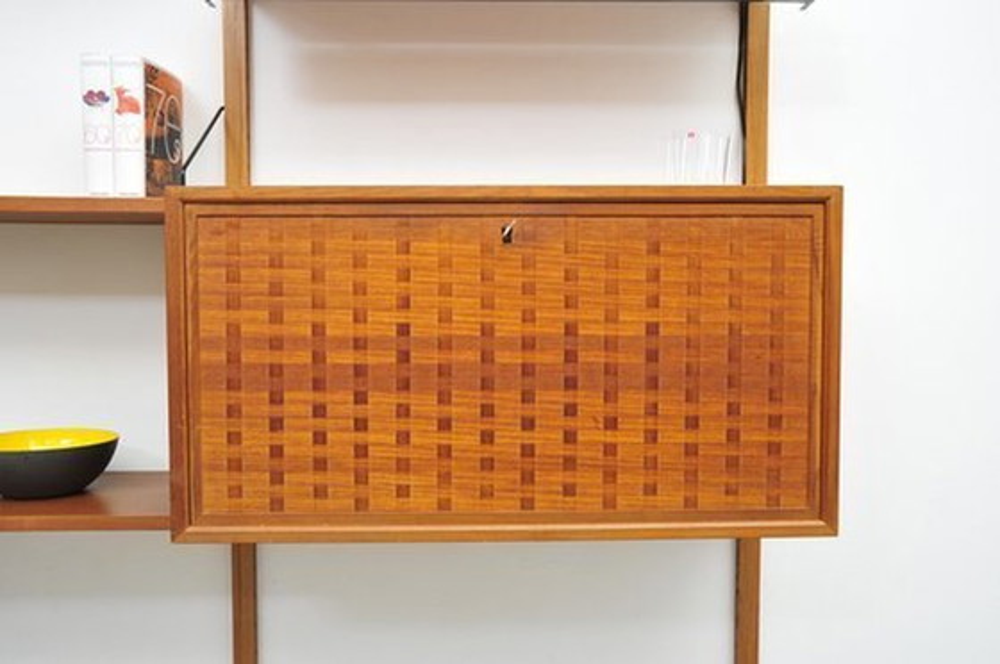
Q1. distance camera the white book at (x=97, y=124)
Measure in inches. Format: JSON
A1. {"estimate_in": 41.1}

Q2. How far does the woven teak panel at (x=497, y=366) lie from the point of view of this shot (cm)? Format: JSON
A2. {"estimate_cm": 96.3}

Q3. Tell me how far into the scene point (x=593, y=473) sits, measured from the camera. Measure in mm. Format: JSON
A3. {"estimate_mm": 972}

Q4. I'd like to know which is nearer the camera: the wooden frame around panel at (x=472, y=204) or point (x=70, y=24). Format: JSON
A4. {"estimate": "wooden frame around panel at (x=472, y=204)"}

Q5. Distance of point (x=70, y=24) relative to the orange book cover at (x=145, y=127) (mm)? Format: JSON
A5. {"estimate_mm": 300}

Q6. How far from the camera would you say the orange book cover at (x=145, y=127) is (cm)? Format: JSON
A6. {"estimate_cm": 105.9}

